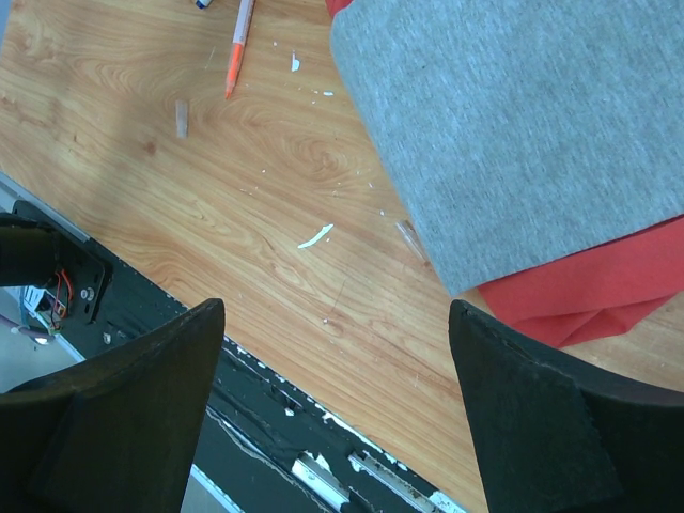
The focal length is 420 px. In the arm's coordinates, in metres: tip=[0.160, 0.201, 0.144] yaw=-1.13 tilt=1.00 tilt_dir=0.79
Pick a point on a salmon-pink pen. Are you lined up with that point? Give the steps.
Salmon-pink pen: at (241, 18)
Spot straight below the gripper: (425, 293)
Error right in the picture: about -0.150 m
Error up in the picture: about 0.221 m
Picture right, in the arm's axes = (cos(yaw), sin(yaw)) = (cos(-1.13), sin(-1.13)) = (0.427, -0.904)
Picture up, in the arm's axes = (-sin(yaw), cos(yaw)) = (0.904, 0.427)
Move = error right * picture right + error up * picture up = -0.150 * (0.427, -0.904) + 0.221 * (0.904, 0.427) = (0.136, 0.230) m
New position = tip + move = (0.160, 0.201) + (0.136, 0.230) = (0.296, 0.431) m
Distance to move = sqrt(0.136^2 + 0.230^2) = 0.267 m
Lined up (within 0.02 m)? 0.267 >= 0.02, so no
